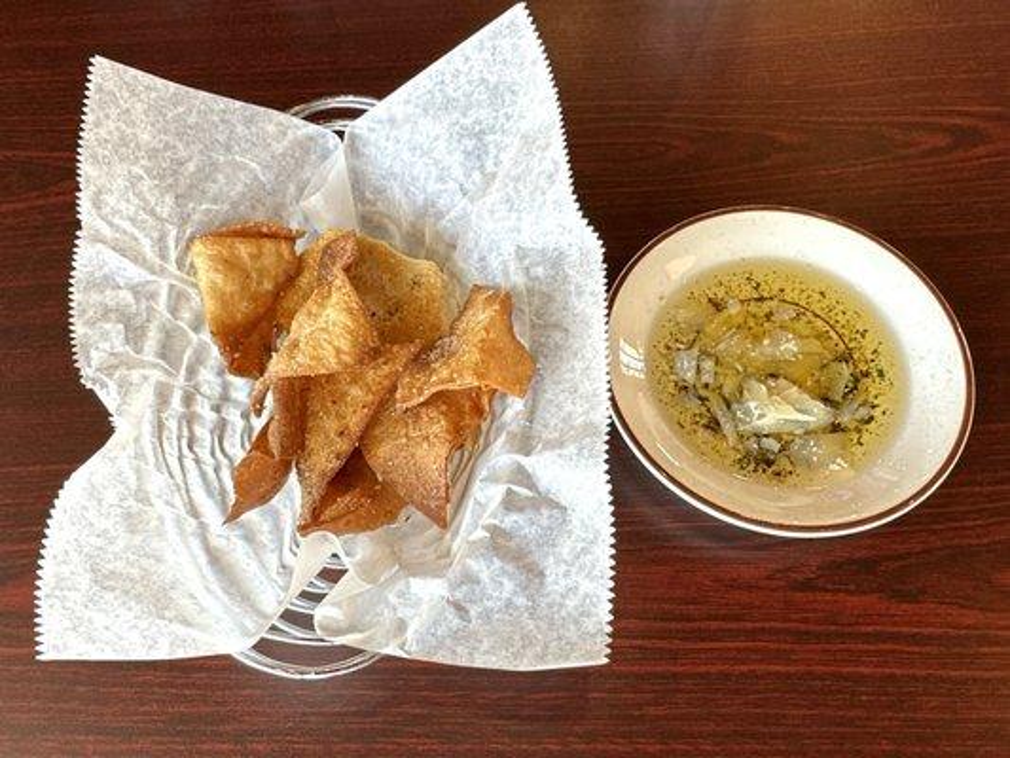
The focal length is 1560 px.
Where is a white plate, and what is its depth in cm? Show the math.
Position in the image: (865, 275)
Opposite edges: (618, 279), (959, 453)
Size in pixels = sqrt((959 - 618)^2 + (453 - 279)^2) = 383 px
Physical size ≈ 16.5 cm
Distance from the camera = focal length * physical size / size in pixels = 1560 * 16.5 / 383 = 67.2 cm
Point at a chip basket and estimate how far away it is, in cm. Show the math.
Position in the image: (302, 607)
Opposite edges: (302, 675), (336, 95)
Size in pixels = sqrt((336 - 302)^2 + (675 - 95)^2) = 581 px
Physical size ≈ 23.5 cm
Distance from the camera = focal length * physical size / size in pixels = 1560 * 23.5 / 581 = 63.1 cm
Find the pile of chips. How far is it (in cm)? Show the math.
Position in the image: (353, 370)
Opposite edges: (209, 234), (448, 465)
Size in pixels = sqrt((448 - 209)^2 + (465 - 234)^2) = 332 px
Physical size ≈ 13.1 cm
Distance from the camera = focal length * physical size / size in pixels = 1560 * 13.1 / 332 = 61.6 cm
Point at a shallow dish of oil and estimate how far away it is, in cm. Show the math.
Position in the image: (789, 370)
Opposite edges: (611, 294), (959, 450)
Size in pixels = sqrt((959 - 611)^2 + (450 - 294)^2) = 381 px
Physical size ≈ 16.7 cm
Distance from the camera = focal length * physical size / size in pixels = 1560 * 16.7 / 381 = 68.4 cm
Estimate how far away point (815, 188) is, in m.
0.737
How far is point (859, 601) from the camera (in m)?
0.638
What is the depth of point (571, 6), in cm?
77.9
